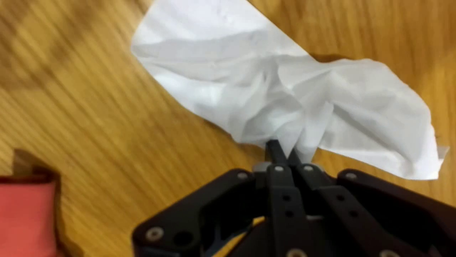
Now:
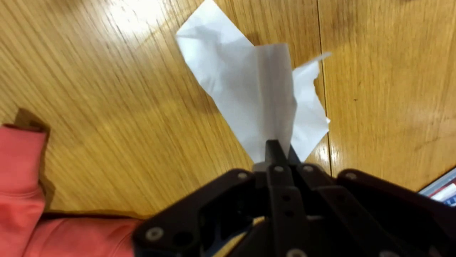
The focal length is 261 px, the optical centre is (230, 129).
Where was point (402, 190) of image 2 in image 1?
on the gripper
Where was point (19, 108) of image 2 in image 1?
[14, 150]
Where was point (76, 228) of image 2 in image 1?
out of view
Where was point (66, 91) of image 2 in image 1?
[70, 116]
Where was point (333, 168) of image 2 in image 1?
out of view
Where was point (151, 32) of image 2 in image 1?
out of view
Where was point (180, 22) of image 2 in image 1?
out of view
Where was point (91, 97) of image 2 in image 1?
[107, 122]
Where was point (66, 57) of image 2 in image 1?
[60, 61]
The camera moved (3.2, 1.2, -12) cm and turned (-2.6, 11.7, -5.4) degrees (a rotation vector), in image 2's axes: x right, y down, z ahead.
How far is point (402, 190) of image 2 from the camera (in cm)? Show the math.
Match in image 1: it moves with the camera, so can't triangulate
Estimated depth ≈ 11.0 cm
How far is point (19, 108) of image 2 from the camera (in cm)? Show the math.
Match in image 1: (14, 150)
Lens distortion: small
Corrected for the turn = (14, 150) rotated by (2.6, -11.7, 5.4) degrees = (-96, 114)
Shift in x = -96 - 19 = -115 px
Pixels from centre = -96 - 230 = -326 px
Depth = (focal length × move right - pixels from centre × move ahead) / shift = (261 × 3.2 - (-326) × (-12)) / (-115) = (835.2 - 3912) / (-115) = -3076.8 / (-115) = 26.8 cm
